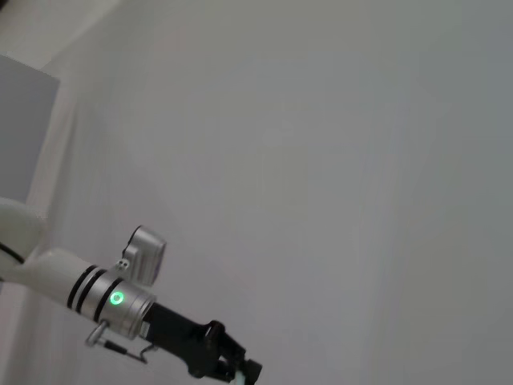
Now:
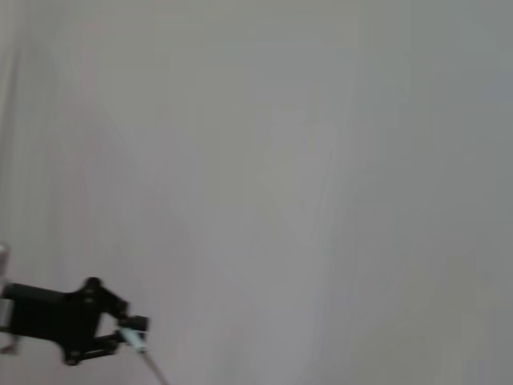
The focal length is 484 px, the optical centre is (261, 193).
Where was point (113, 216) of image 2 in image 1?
[165, 278]
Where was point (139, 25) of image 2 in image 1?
[200, 99]
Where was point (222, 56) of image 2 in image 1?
[277, 131]
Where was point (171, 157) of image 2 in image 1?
[224, 224]
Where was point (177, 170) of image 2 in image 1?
[229, 236]
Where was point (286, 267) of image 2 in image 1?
[336, 341]
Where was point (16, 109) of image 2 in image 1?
[80, 171]
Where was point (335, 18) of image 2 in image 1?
[387, 100]
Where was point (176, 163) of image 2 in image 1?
[229, 229]
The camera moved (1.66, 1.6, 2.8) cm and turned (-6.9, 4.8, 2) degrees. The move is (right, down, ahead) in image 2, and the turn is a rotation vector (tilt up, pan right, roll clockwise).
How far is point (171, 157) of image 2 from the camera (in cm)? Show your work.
Same point in image 1: (224, 224)
Lens distortion: small
With the camera's turn undone = (224, 224) rotated by (6.9, -4.8, -2) degrees = (183, 168)
Shift in x = 183 - 171 = 12 px
Pixels from centre = 183 - 261 = -78 px
Depth = (focal length * move right - pixels from centre * move ahead) / shift = (484 * 1.66 - (-78) * 2.8) / 12 = (803.44 - (-218.4)) / 12 = 1021.84 / 12 = 85.2 cm
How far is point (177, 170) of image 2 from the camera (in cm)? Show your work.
Same point in image 1: (229, 236)
Lens distortion: small
With the camera's turn undone = (229, 236) rotated by (6.9, -4.8, -2) degrees = (189, 180)
Shift in x = 189 - 177 = 12 px
Pixels from centre = 189 - 261 = -72 px
Depth = (focal length * move right - pixels from centre * move ahead) / shift = (484 * 1.66 - (-72) * 2.8) / 12 = (803.44 - (-201.6)) / 12 = 1005.04 / 12 = 83.8 cm
